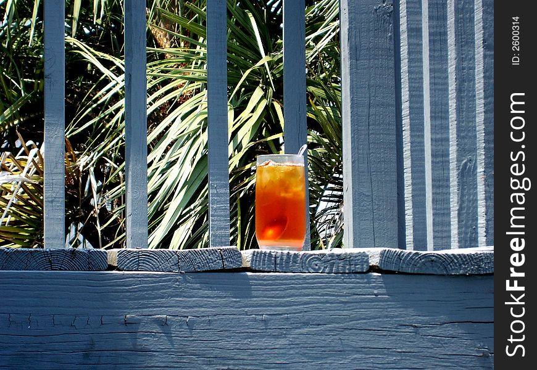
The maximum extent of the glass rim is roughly 0.07 meters.
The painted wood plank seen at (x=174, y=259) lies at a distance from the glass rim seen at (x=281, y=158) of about 0.21 meters.
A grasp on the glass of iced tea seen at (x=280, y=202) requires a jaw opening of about 0.07 meters.
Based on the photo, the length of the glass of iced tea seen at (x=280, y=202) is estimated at 0.13 meters.
